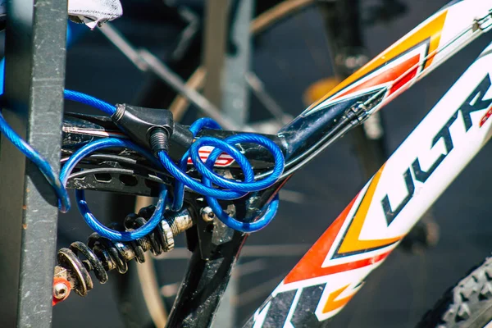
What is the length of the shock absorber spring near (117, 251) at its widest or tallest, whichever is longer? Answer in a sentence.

From one end to the other, the shock absorber spring near (117, 251) is roughly 5.9 in.

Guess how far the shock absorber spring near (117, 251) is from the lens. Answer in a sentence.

The shock absorber spring near (117, 251) sits 38.5 in from the camera.

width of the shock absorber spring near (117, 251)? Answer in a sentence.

The shock absorber spring near (117, 251) is approximately 1.9 in in width.

